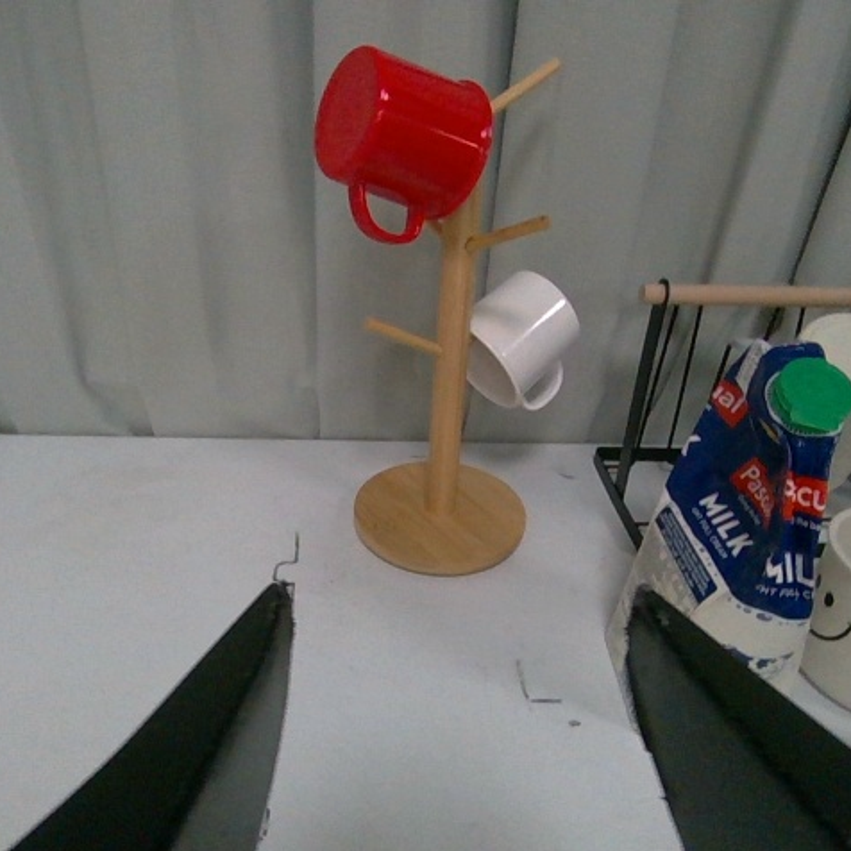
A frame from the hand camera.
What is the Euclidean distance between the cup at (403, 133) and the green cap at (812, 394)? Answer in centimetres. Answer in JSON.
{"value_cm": 21.6}
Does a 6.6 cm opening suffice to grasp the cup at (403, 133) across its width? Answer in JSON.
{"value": false}
